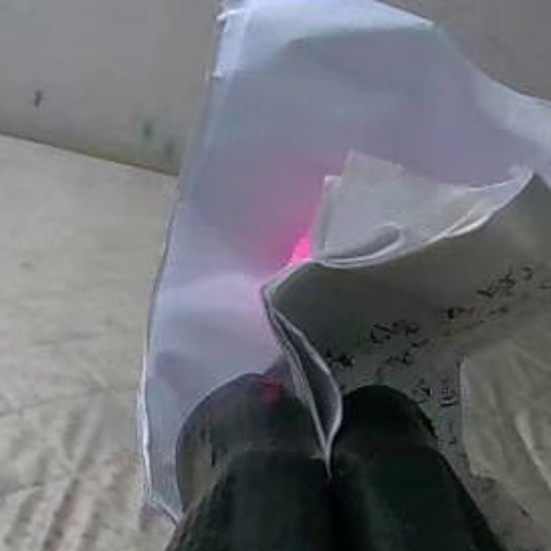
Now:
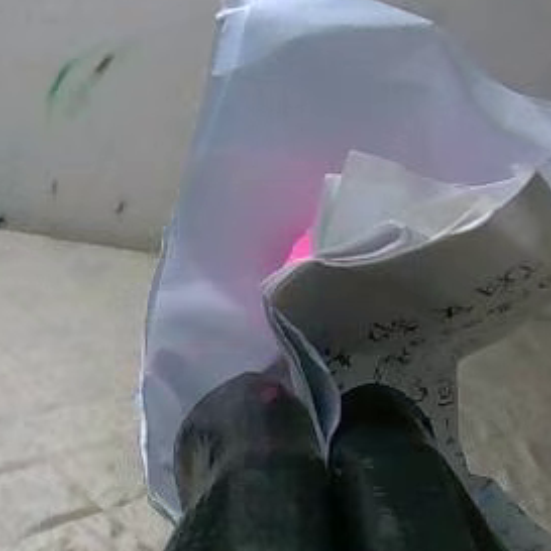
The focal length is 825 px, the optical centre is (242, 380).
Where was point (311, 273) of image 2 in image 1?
moved
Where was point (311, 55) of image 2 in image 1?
moved
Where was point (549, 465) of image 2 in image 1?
hidden
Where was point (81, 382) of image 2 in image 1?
out of view
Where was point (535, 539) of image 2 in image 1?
on the gripper
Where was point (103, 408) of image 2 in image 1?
out of view
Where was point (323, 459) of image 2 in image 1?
on the gripper
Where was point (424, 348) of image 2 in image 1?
on the gripper
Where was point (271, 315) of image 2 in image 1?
moved
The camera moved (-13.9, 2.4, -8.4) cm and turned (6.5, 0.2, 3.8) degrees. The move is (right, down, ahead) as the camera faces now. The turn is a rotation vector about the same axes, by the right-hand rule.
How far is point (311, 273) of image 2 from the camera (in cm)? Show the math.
Same point in image 1: it moved, so can't triangulate
Depth ≈ 9.6 cm
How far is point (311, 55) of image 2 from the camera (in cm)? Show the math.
Same point in image 1: it moved, so can't triangulate
Depth ≈ 10.5 cm
